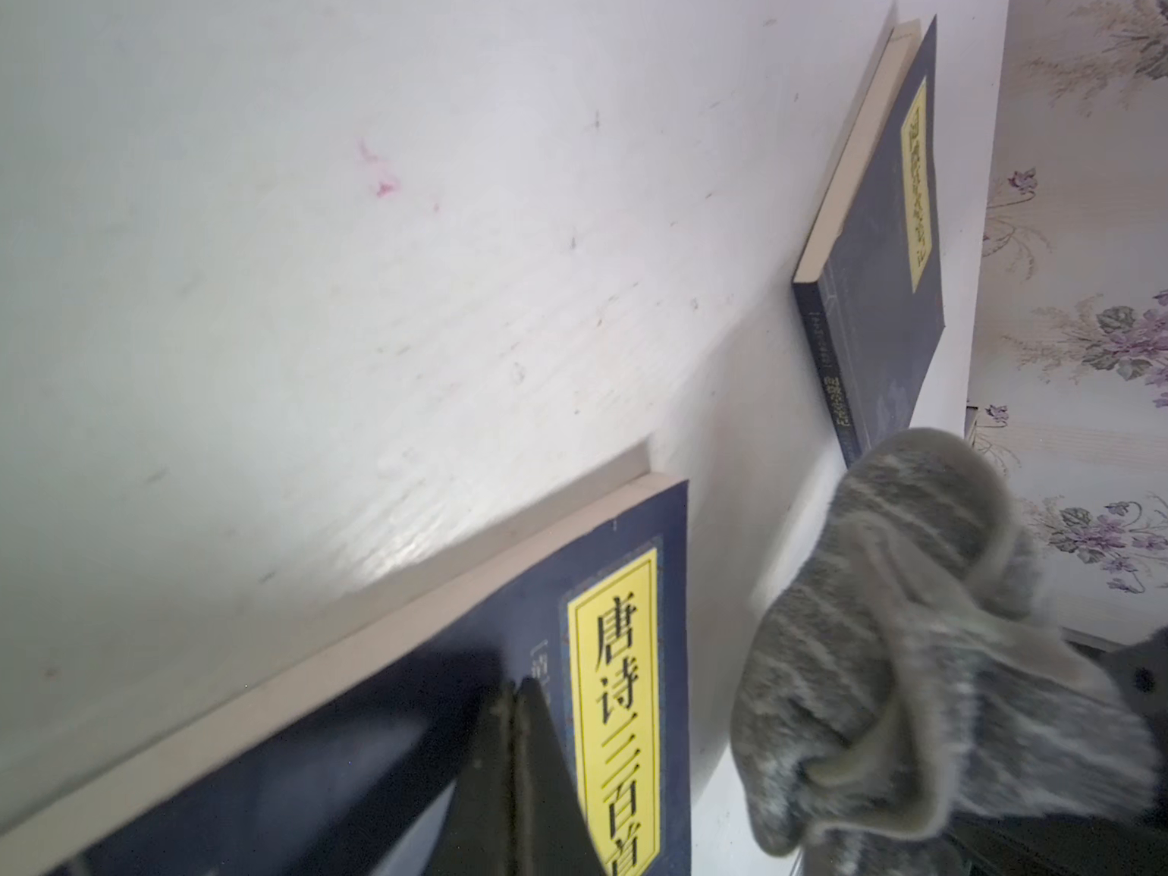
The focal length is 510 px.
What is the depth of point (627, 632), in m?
0.113
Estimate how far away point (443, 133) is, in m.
0.081
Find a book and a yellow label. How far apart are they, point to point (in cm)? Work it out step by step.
Book: at (869, 274), depth ≈ 20.8 cm
Yellow label: at (915, 125), depth ≈ 22.4 cm
Gap in the image plane ≈ 7.3 cm
Depth gap = 22.4 − 20.8 = 1.6 cm
Straight-line distance = √(gap in the image plane² + depth gap²) = √(7.3² + 1.6²) = 7.5 cm
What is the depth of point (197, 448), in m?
0.066
